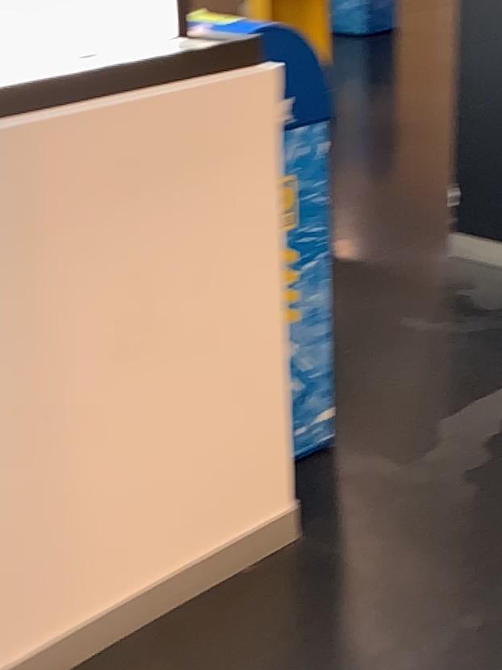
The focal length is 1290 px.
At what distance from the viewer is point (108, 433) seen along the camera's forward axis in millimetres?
2474

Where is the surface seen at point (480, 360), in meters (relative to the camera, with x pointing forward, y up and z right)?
(3.75, -0.07, 0.67)

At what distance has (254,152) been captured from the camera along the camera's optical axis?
265cm

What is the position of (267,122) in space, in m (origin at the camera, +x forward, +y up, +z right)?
(2.72, 0.45, 0.03)

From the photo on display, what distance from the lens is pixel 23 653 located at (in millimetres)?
2417

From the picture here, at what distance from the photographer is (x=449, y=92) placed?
441 centimetres

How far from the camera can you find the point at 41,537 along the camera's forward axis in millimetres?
2403

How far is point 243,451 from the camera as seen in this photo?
2.80 metres

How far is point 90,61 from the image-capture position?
2.40 m

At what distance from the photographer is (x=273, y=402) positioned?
289 centimetres

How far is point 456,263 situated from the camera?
14.7 ft

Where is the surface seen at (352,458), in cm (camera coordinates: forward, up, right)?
(325, -31, 26)
